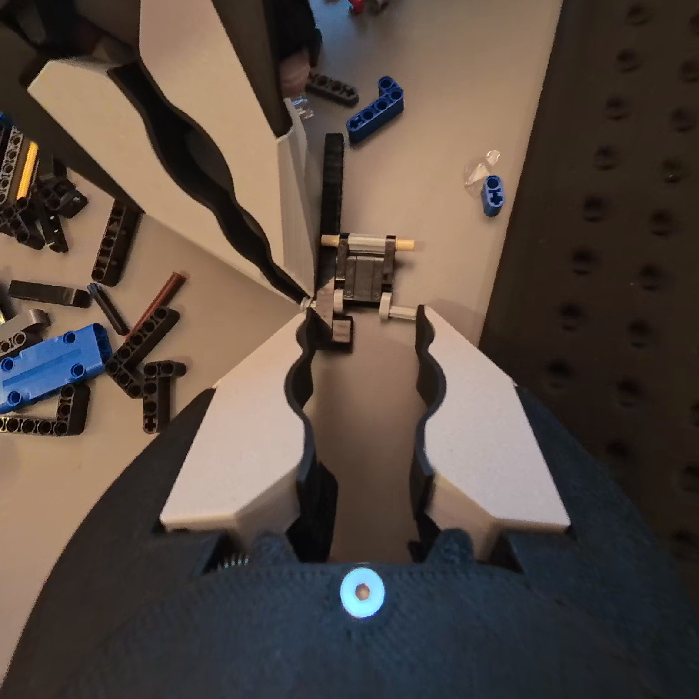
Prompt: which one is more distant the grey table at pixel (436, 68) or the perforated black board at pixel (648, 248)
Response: the grey table

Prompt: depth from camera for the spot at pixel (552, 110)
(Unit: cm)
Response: Roughly 14 cm from the viewpoint.

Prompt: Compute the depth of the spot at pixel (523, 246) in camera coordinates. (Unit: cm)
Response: Estimated at 14 cm.

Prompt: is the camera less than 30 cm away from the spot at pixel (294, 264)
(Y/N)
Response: Y

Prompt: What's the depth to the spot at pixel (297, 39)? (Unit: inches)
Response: I'd say 4 in.

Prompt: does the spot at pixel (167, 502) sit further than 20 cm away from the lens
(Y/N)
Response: N

